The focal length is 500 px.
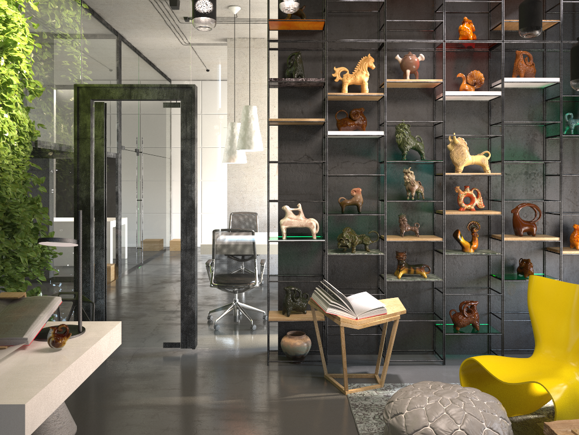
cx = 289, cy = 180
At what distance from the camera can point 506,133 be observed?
4.51m

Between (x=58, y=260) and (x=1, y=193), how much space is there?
3.01 ft

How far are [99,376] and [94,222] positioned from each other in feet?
4.34

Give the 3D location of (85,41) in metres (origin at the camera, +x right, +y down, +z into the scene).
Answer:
(-1.85, -1.27, 4.53)

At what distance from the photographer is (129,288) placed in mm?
4560

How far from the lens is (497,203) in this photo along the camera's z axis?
451 cm

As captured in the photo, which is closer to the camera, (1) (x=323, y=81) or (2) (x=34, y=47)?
(1) (x=323, y=81)

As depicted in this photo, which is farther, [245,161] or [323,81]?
[245,161]

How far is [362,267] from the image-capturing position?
4.49m

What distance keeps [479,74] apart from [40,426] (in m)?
4.15

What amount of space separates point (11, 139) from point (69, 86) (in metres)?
0.81

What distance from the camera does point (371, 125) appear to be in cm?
450

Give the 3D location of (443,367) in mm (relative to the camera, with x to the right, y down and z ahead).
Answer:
(1286, 1557, 4191)

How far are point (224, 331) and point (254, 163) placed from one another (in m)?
1.54

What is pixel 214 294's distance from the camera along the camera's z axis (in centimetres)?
454

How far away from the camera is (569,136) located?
14.5 feet

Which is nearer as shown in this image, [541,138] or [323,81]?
[323,81]

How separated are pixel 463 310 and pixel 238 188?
2230mm

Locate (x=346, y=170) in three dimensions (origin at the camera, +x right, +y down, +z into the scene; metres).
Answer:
(0.51, -0.10, 4.49)

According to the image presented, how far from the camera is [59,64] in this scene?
4.53 metres

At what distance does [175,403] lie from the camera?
351 centimetres
